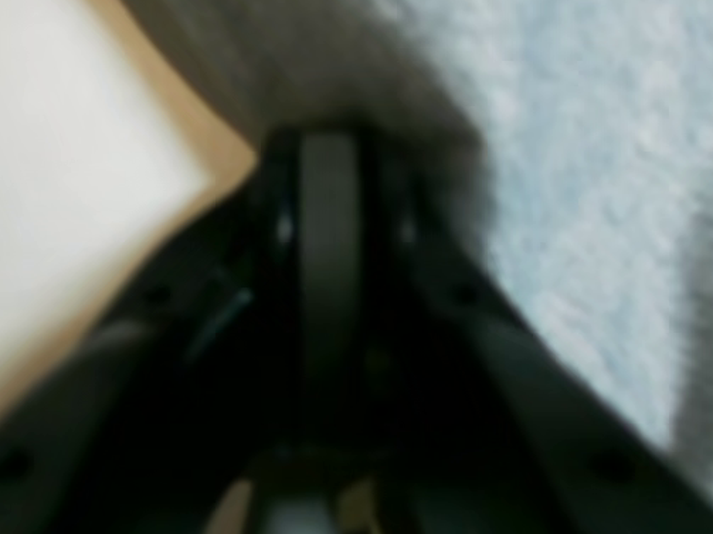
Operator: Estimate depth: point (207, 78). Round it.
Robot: About 0.11 m.
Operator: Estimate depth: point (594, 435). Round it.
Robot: About 0.07 m.
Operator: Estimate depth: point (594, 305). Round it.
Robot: About 0.13 m.
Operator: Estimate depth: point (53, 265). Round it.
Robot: About 0.10 m.
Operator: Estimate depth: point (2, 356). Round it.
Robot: About 0.10 m.
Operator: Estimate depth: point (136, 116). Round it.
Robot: About 0.11 m.
